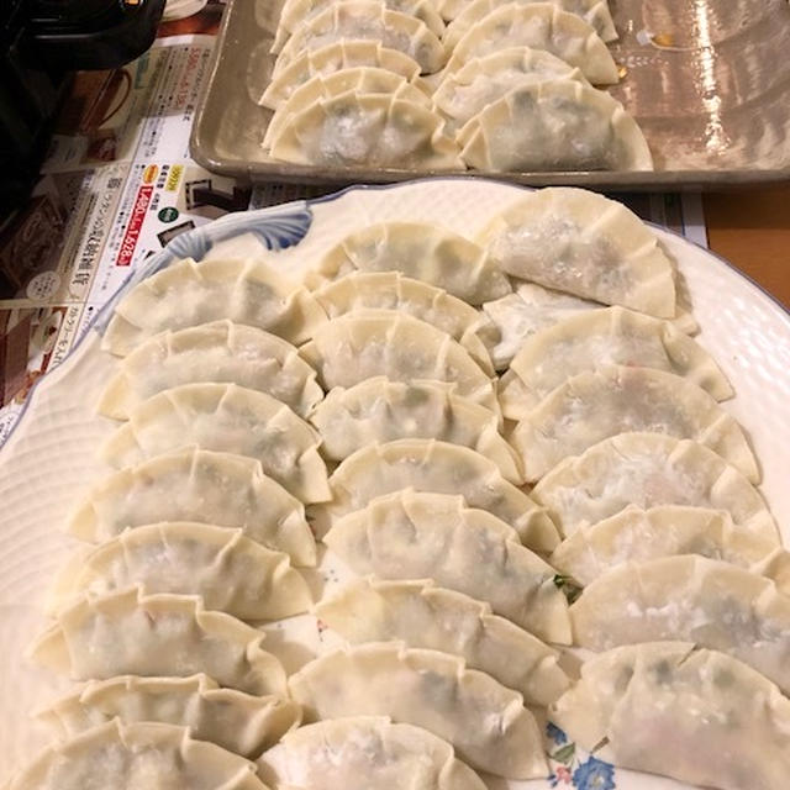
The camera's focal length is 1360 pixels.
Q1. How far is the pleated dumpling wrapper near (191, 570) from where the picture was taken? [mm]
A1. Approximately 456 mm.

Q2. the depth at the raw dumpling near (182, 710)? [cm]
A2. Approximately 43.2 cm.

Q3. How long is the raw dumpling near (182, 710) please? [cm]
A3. Approximately 8.3 cm.

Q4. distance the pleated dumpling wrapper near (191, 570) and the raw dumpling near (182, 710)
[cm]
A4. Approximately 4.8 cm.

